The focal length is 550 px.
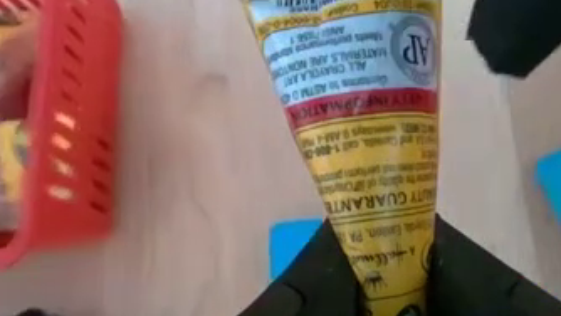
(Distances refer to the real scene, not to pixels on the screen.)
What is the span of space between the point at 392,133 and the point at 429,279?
23 millimetres

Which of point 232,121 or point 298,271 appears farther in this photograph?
point 232,121

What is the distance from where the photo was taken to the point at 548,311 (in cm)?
6.3

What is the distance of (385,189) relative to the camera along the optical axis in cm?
7.7

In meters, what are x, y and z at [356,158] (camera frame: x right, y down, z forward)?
(0.011, 0.000, 0.078)

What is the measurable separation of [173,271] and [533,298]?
13.8 centimetres

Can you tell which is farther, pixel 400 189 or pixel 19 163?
pixel 19 163

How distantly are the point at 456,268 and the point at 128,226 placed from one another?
0.467 ft

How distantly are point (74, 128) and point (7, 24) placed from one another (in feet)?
0.19

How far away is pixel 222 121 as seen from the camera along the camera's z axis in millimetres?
195

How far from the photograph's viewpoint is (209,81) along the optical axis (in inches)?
7.88

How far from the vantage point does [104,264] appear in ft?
0.64

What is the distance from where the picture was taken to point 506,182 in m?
0.16

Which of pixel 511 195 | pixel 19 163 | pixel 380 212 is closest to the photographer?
pixel 380 212

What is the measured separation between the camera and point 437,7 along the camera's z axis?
0.268ft

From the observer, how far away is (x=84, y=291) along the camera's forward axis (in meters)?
0.19

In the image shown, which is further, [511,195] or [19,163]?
[19,163]

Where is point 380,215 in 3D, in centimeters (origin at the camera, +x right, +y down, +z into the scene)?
(1.4, 0.8, 7.7)

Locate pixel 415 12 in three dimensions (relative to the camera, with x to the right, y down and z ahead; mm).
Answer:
(20, -22, 79)

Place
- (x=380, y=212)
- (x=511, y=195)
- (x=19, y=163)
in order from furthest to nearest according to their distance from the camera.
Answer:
(x=19, y=163) → (x=511, y=195) → (x=380, y=212)

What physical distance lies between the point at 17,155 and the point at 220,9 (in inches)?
3.42

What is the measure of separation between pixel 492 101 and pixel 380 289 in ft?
0.37

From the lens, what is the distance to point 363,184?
0.08 m
